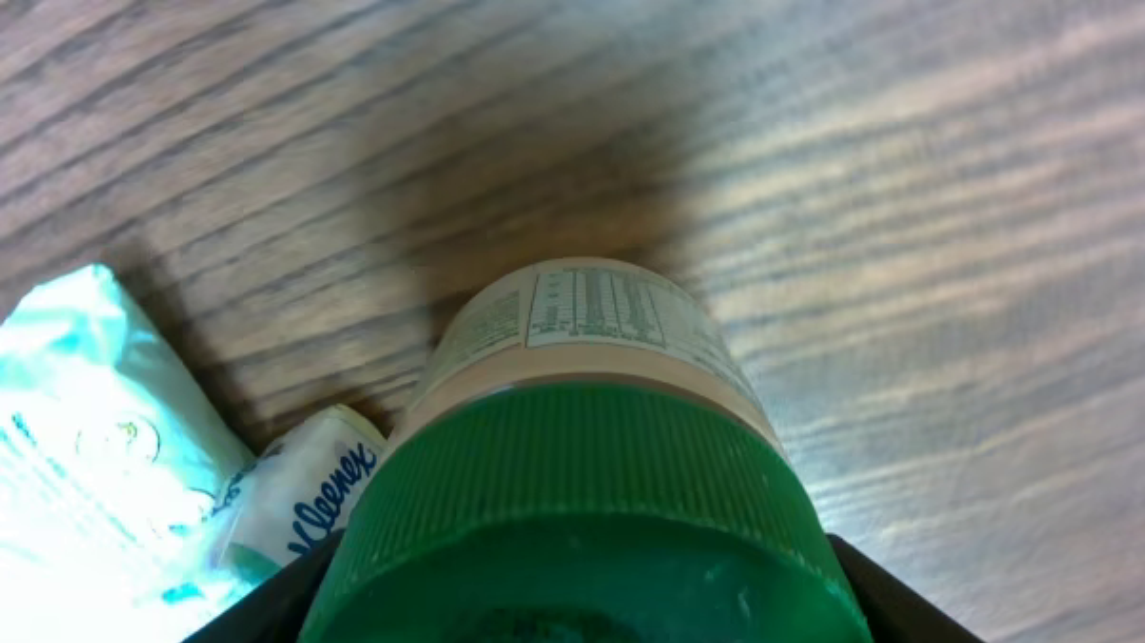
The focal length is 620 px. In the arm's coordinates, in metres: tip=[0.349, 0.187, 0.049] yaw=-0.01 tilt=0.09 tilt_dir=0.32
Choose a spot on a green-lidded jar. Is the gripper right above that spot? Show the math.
Green-lidded jar: pixel (584, 545)
Where the gripper would land: (584, 395)
Offset right in the picture ≈ -0.003 m
Offset up in the picture ≈ 0.027 m, ignoring height (the point only appears below the landing spot because of the viewpoint)
Picture right, in the arm's axes = (cos(yaw), sin(yaw)) = (cos(-0.01), sin(-0.01)) = (1.000, -0.010)
Picture up, in the arm's axes = (-sin(yaw), cos(yaw)) = (0.010, 1.000)
Move = offset right × picture right + offset up × picture up = -0.003 × (1.000, -0.010) + 0.027 × (0.010, 1.000) = (-0.003, 0.027) m
Target = tip + move = (0.349, 0.187) + (-0.003, 0.027) = (0.346, 0.214) m
Length of the move = √((-0.003)² + 0.027²) = 0.027 m
Lined up (within 0.02 m)? 0.027 ≥ 0.02, so no
